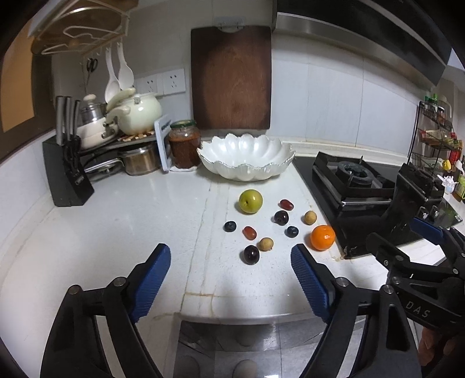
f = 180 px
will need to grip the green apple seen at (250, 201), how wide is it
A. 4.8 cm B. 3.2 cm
A
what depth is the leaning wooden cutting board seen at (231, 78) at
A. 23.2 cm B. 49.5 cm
B
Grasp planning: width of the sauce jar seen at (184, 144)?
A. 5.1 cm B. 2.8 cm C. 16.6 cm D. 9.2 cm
D
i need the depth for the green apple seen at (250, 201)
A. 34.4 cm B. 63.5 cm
A
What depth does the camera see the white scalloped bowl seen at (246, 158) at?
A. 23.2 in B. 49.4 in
A
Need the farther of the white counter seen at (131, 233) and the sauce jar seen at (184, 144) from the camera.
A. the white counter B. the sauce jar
B
